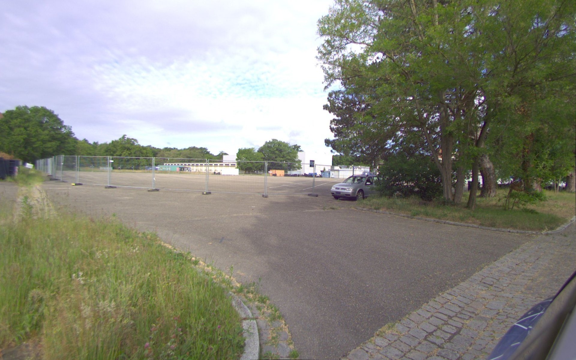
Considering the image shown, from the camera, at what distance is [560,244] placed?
7467 mm

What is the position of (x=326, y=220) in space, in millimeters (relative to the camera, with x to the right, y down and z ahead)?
(1314, 1310, 9281)

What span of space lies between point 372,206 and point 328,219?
3.88 meters

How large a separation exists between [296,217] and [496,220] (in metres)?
6.47

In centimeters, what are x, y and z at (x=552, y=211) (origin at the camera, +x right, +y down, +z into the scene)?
(1119, 142, 1243)

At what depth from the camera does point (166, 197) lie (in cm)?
1464

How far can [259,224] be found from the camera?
814 centimetres

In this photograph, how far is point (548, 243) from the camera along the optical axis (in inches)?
299

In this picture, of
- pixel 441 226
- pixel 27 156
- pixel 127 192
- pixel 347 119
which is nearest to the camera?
pixel 441 226

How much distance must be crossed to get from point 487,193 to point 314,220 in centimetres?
1390

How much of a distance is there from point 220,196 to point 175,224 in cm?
829

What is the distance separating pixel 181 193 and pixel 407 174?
40.7ft

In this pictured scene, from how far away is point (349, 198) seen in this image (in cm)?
1750

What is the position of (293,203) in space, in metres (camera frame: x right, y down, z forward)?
(0.45, 1.24, 14.14)

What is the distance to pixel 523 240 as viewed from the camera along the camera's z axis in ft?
25.4

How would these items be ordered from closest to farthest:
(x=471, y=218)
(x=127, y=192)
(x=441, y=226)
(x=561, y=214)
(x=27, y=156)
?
(x=441, y=226) < (x=471, y=218) < (x=561, y=214) < (x=127, y=192) < (x=27, y=156)

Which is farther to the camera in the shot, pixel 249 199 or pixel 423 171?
pixel 249 199

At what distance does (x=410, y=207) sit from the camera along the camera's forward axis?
38.3ft

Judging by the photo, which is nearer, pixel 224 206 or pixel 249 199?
pixel 224 206

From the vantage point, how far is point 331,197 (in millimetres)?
17932

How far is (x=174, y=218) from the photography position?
8.81m

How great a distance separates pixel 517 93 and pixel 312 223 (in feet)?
23.5

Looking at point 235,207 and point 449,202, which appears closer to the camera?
point 235,207
